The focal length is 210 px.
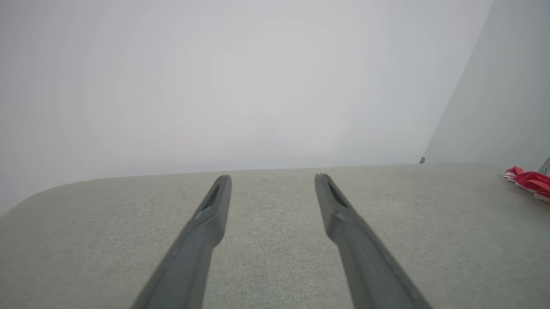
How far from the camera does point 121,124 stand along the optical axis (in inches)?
18.62

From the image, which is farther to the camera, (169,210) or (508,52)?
(508,52)

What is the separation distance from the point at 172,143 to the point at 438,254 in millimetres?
541

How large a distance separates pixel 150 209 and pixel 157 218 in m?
0.025

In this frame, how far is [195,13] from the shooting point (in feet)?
1.288

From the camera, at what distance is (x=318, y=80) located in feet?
1.708

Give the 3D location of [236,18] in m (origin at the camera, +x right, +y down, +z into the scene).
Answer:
(-0.075, -0.258, 0.411)

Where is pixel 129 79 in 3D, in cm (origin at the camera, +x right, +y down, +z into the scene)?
(-29.9, -14.5, 43.1)

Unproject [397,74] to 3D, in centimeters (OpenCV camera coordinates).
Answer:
(33.1, -20.3, 56.4)

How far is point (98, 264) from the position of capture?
0.213 meters

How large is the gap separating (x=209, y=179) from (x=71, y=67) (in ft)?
1.173

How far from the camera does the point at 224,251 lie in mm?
234

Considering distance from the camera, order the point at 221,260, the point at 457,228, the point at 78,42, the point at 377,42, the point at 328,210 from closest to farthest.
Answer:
the point at 328,210
the point at 221,260
the point at 457,228
the point at 78,42
the point at 377,42

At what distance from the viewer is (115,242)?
0.780 ft

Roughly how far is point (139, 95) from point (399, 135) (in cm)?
72.9

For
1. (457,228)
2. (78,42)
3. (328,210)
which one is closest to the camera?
(328,210)

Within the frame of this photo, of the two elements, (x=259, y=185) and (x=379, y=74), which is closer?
(x=259, y=185)

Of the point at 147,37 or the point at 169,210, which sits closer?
the point at 169,210

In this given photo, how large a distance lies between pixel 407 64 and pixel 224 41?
0.473 m

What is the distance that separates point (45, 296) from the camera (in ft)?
0.592

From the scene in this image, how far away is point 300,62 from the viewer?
48.7 cm

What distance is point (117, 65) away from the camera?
0.411 meters

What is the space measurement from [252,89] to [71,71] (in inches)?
14.19
